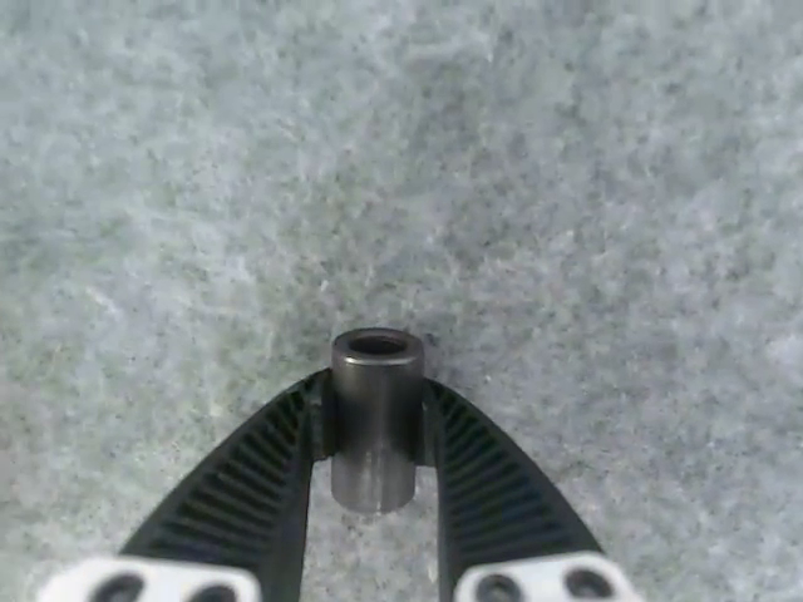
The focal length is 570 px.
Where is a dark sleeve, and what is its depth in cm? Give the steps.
Pixel: (374, 428)
Edge pixels: (377, 327), (377, 512)
Size in the image = 512 - 327 = 185 px
Actual size: about 3.7 cm
Distance from the camera = focal length * actual size / size in the image = 570 * 3.7 / 185 = 11.4 cm
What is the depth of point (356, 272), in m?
0.122
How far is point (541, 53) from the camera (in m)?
0.110
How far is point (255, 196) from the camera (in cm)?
12.0
